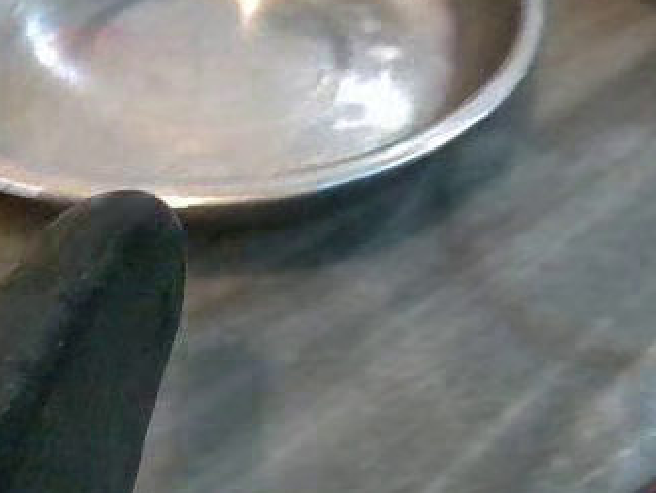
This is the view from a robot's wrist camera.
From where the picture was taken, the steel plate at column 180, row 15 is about 0.211 m away.
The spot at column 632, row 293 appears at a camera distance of 0.164 m.
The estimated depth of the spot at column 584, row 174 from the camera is 0.185 m.
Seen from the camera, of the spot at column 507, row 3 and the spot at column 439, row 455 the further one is the spot at column 507, row 3.
